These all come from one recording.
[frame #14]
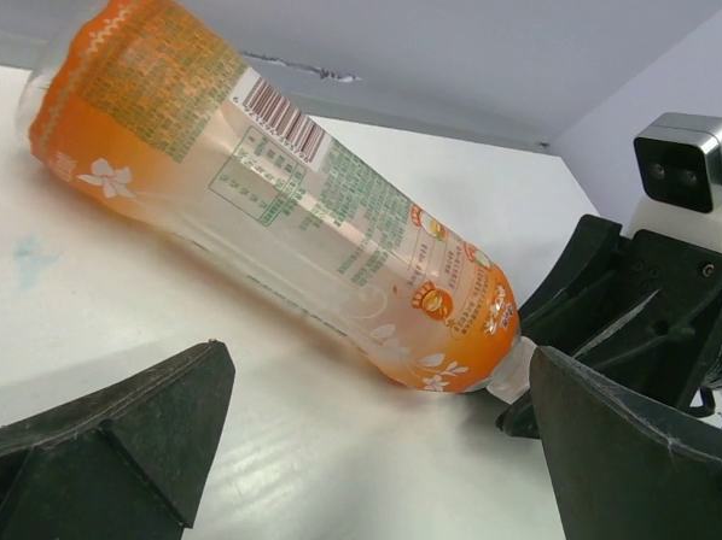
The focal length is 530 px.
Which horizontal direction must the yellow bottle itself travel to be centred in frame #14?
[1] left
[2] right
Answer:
2
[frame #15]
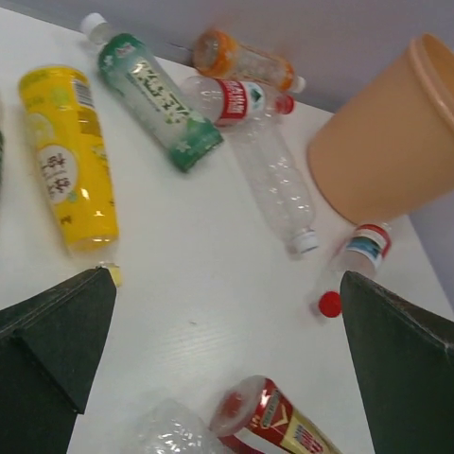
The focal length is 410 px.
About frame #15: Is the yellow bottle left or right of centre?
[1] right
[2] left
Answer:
2
